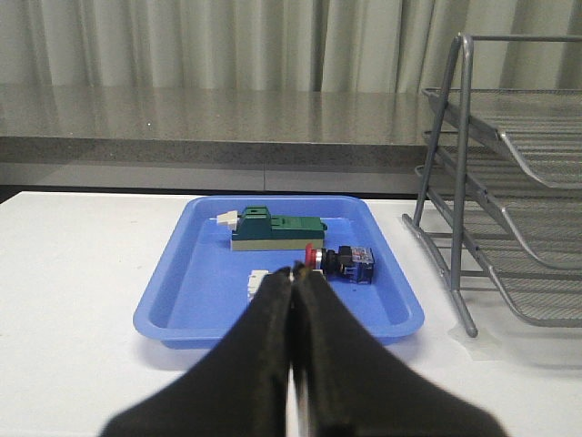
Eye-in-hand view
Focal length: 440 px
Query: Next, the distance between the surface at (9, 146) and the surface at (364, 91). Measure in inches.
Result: about 34 inches
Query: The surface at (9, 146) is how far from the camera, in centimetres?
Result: about 73 centimetres
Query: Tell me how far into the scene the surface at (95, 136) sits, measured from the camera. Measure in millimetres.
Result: about 735 millimetres
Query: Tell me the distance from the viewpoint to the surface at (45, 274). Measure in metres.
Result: about 0.52 metres
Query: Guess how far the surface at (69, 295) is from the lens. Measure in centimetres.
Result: about 48 centimetres
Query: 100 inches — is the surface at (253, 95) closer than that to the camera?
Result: yes
